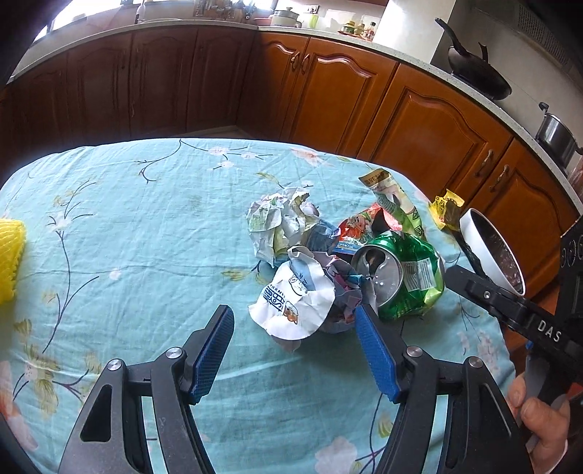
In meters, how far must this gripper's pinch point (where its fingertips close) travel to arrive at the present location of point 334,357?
0.052

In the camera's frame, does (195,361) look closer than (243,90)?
Yes

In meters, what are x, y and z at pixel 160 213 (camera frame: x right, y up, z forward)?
(-0.127, 0.034, 0.186)

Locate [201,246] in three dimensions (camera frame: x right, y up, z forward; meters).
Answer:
(-0.076, 0.003, 0.176)

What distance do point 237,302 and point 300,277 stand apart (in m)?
0.055

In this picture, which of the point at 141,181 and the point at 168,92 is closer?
the point at 141,181

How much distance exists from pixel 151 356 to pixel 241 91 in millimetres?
1493

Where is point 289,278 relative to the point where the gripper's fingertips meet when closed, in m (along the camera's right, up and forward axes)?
(-0.002, 0.018, 0.001)

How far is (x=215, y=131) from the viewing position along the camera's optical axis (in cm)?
123.9

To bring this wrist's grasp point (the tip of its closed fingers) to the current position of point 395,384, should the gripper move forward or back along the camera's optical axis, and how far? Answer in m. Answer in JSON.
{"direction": "back", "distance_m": 0.068}

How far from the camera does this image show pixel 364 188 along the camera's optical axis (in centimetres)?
30.8

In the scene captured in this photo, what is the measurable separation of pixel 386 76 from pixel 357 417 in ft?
2.978

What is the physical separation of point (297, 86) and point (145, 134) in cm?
85.8

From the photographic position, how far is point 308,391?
126mm

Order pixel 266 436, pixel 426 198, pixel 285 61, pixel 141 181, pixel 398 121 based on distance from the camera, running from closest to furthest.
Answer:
pixel 266 436 → pixel 141 181 → pixel 426 198 → pixel 398 121 → pixel 285 61

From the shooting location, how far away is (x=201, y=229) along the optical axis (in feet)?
0.613

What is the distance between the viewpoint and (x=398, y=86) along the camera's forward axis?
1.866 ft

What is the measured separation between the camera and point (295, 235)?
145 mm

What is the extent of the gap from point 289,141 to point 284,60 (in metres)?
0.452

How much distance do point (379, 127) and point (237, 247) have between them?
0.779 metres

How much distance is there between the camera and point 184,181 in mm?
222

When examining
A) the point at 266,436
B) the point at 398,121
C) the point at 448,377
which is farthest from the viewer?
the point at 398,121

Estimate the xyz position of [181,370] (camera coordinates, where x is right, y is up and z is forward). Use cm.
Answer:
(-4.1, -4.4, 6.6)

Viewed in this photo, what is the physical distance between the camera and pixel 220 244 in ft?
0.599

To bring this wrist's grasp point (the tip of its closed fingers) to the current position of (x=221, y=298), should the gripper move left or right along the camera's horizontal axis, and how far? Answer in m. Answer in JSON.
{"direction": "left", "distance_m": 0.051}

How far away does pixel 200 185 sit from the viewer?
22.4 centimetres

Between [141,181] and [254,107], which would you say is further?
[254,107]
